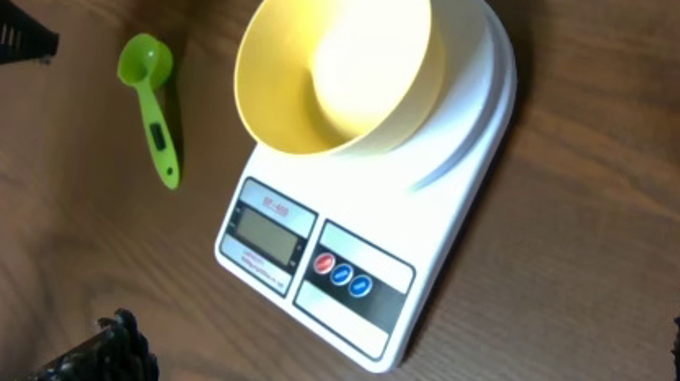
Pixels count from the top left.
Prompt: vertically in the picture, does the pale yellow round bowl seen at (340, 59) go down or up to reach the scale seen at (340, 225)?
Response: Down.

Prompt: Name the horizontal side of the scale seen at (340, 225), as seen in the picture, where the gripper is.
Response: Right.

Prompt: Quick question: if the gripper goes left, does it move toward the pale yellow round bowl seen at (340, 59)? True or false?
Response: True.

